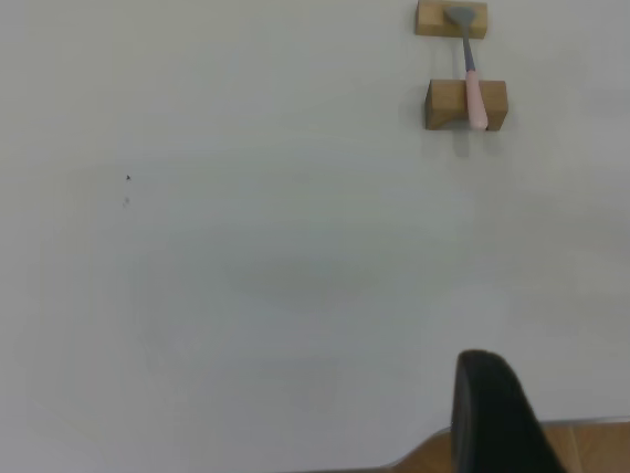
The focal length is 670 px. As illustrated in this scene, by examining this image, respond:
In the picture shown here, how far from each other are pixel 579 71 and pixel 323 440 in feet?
1.230

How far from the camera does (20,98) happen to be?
1.866ft

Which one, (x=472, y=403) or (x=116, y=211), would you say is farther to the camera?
(x=116, y=211)

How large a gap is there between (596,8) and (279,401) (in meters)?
0.444

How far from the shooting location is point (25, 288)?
495 mm

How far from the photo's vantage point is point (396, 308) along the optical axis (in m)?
0.486

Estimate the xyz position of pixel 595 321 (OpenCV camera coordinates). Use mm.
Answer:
(198, 60, 482)

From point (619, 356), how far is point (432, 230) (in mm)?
155

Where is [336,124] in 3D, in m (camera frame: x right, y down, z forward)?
(0.018, -0.092, 0.557)

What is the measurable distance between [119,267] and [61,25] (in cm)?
24.5

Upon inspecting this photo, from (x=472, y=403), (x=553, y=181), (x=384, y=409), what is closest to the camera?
(x=472, y=403)

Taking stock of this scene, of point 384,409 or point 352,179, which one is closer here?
point 384,409

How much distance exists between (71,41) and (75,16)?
2.9 centimetres

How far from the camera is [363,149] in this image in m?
0.546

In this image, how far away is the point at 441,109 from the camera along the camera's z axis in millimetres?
525

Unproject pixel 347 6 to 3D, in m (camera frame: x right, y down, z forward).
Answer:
(0.029, -0.207, 0.612)

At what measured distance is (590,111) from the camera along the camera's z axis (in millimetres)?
560

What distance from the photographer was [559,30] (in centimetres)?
59.8

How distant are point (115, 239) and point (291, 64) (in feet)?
0.692

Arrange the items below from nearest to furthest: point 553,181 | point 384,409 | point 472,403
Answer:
point 472,403, point 384,409, point 553,181

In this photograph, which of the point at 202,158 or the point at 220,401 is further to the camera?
the point at 202,158

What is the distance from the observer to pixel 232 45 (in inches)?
23.34

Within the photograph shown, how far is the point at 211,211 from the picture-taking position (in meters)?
0.521
